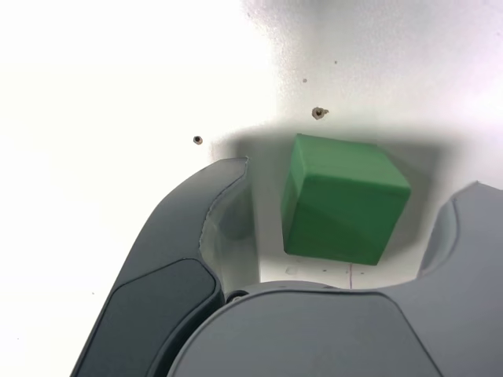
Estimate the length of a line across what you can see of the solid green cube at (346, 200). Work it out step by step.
Actual size ≈ 5.4 cm
Opposite edges: (338, 261), (354, 142)
Size in the image = √((354 - 338)² + (261 - 142)²) = 120 px
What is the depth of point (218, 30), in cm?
12.3
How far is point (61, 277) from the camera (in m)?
0.20
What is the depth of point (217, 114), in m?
0.14
